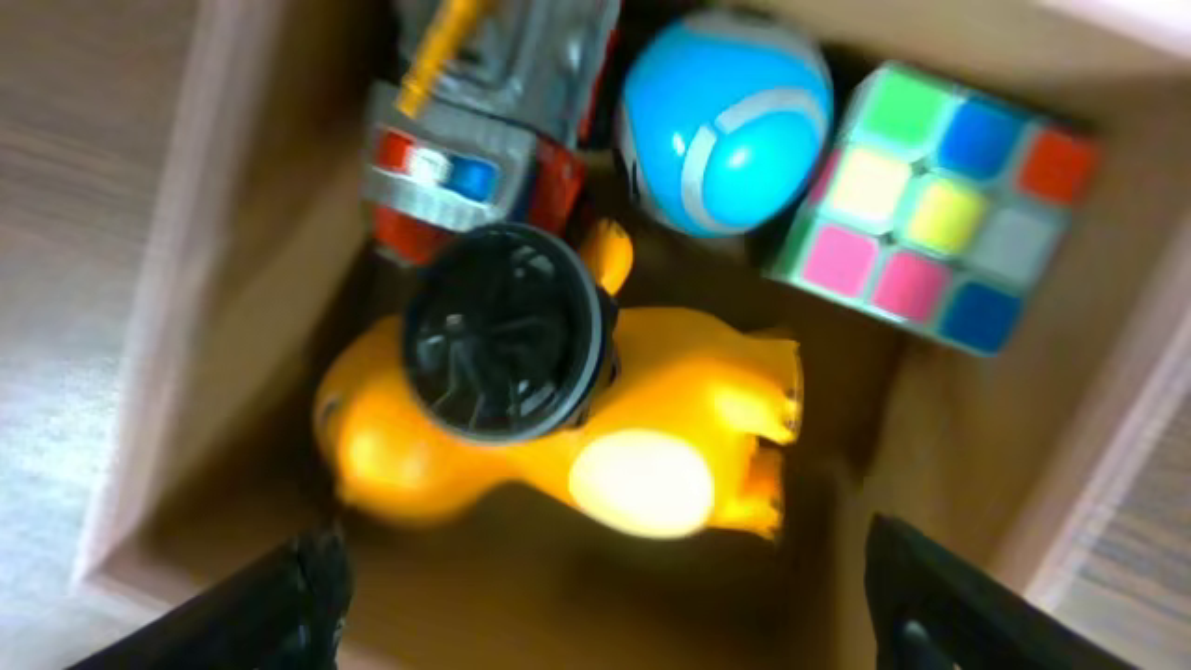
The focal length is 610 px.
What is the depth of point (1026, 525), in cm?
12.0
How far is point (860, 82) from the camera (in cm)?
14.8
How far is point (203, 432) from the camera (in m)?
0.148
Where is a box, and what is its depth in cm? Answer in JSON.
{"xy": [940, 428], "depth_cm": 16.3}
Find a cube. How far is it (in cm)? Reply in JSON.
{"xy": [933, 216], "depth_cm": 14.3}
